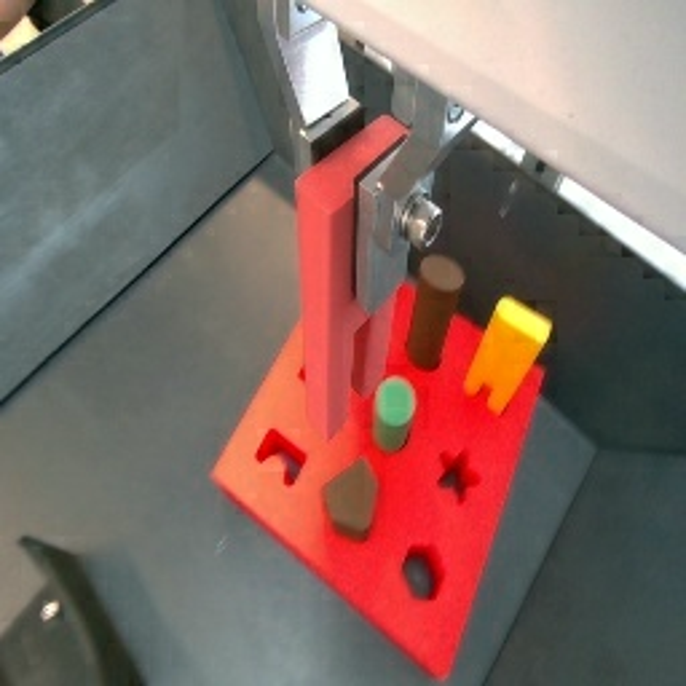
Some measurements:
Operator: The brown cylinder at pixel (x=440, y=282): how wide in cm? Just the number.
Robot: 3.0
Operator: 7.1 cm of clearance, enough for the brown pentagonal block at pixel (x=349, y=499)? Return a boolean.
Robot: True
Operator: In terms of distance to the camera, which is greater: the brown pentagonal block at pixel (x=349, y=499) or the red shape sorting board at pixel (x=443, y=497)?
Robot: red shape sorting board
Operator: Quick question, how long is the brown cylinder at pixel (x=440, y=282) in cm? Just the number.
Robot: 9.8
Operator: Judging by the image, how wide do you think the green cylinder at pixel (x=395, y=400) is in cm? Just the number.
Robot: 3.2
